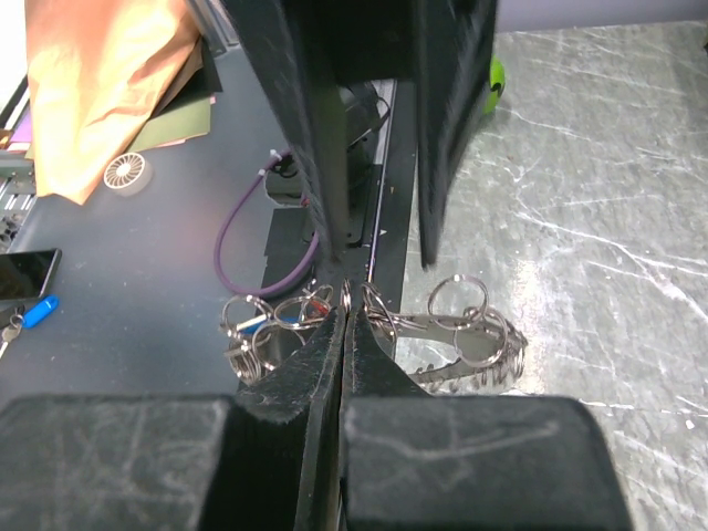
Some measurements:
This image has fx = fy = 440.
What depth does the camera see the spot at <678, 373> at (metres)? Round it. 0.38
The spot at <21, 196> and the spot at <212, 313>: which one is nearer to the camera? spot at <212, 313>
What distance is the spot at <683, 118> from the camera at (metres)? Round it. 0.50
How far into the scene is the spot at <617, 82>, counting from the camera (metres)? Round it. 0.54
What distance separates the spot at <526, 164> from the camera (metres)? Round it. 0.51
Tell me the distance between the spot at <641, 49> and the spot at <526, 164>. Answer in metres. Round it. 0.24
Please estimate how far the spot at <683, 118> lies from the spot at <617, 82>. Answer in metres. Round it. 0.09
